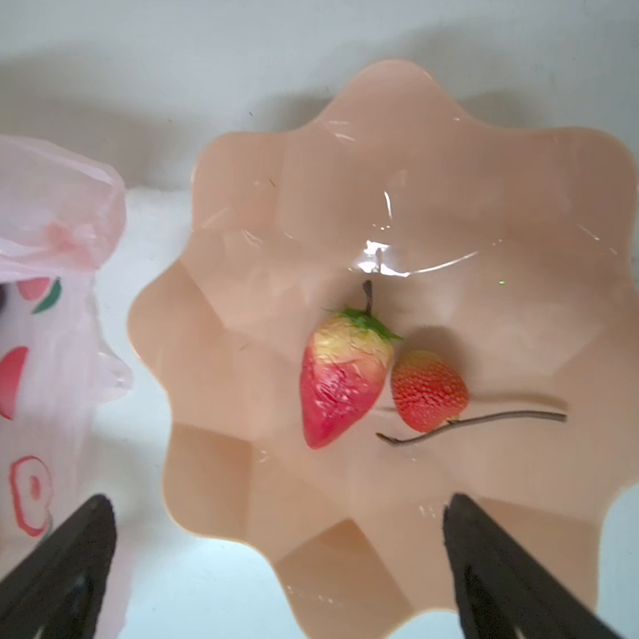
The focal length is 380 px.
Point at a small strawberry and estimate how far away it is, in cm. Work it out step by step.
Position in the image: (431, 394)
Edge pixels: (395, 403), (458, 373)
Size in pixels = √((458 - 395)² + (403 - 373)²) = 70 px
Actual size ≈ 3.6 cm
Depth = focal length · actual size / size in pixels = 380 · 3.6 / 70 = 19.5 cm
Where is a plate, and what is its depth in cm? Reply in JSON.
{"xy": [484, 220], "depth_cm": 20.2}
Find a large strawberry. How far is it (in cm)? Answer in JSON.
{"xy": [347, 356], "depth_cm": 20.3}
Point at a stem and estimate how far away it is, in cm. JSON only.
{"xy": [518, 413], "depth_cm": 20.1}
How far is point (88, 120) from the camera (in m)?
0.31
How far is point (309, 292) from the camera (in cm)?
24.7
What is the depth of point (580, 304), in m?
0.18
